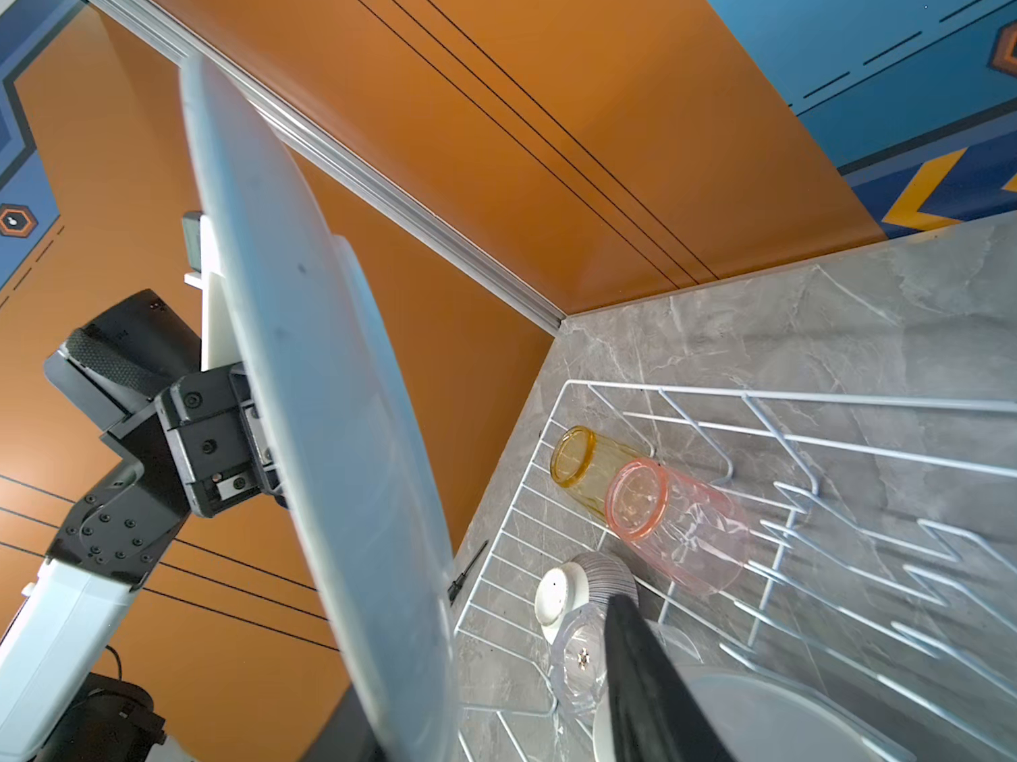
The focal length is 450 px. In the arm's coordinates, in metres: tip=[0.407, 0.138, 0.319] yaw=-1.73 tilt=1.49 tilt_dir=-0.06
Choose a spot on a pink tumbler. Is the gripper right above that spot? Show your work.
Pink tumbler: at (671, 515)
Going straight down, the gripper lands: below the image
Gap right in the image ~ -0.071 m
Gap up in the image ~ 0.167 m
Image right, in the arm's axes = (cos(yaw), sin(yaw)) = (cos(-1.73), sin(-1.73)) = (-0.159, -0.987)
Image up, in the arm's axes = (-sin(yaw), cos(yaw)) = (0.987, -0.159)
Move = gap right * image right + gap up * image up = -0.071 * (-0.159, -0.987) + 0.167 * (0.987, -0.159) = (0.176, 0.044) m
New position = tip + move = (0.407, 0.138) + (0.176, 0.044) = (0.583, 0.182) m
Length of the move = sqrt(0.176**2 + 0.044**2) = 0.181 m
Lined up (within 0.02 m)? 0.181 >= 0.02, so no
